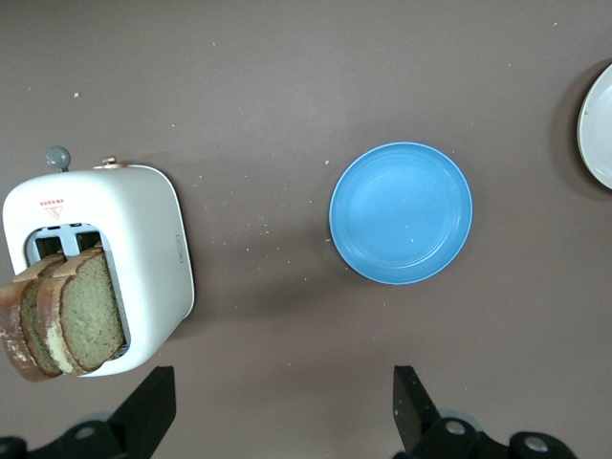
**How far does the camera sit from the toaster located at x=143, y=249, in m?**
0.395 m

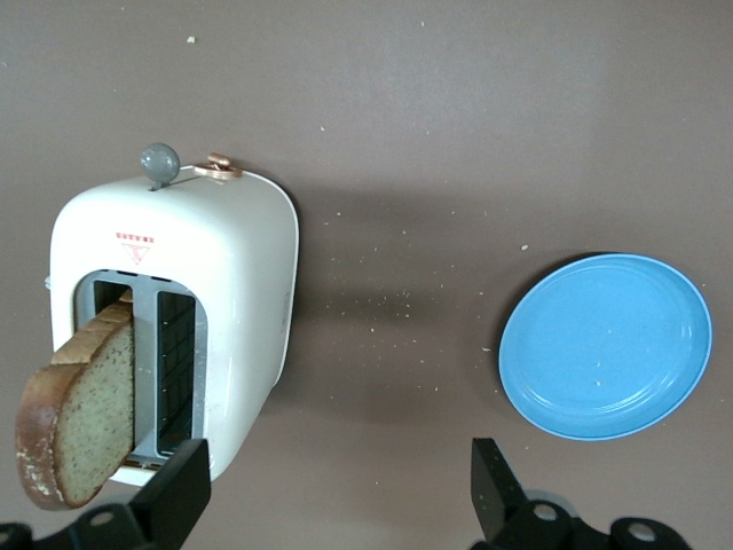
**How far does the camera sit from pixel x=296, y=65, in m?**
0.382 m

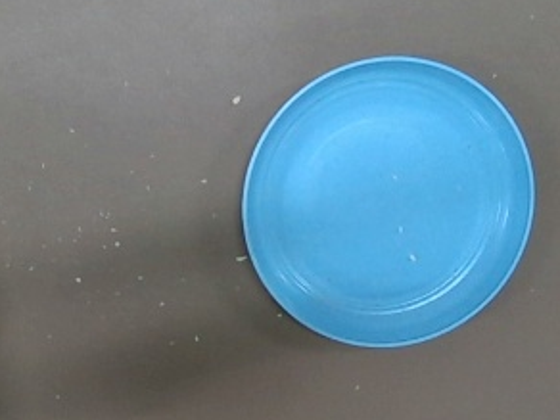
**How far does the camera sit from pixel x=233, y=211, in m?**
0.525 m

